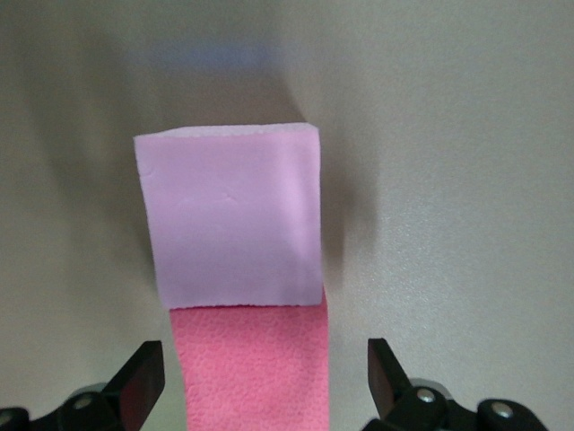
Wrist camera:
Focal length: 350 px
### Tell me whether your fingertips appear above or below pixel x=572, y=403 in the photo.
above

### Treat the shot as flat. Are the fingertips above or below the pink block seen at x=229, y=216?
below

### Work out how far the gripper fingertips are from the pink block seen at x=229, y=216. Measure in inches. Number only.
3.0

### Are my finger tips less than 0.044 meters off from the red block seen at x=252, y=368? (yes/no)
yes

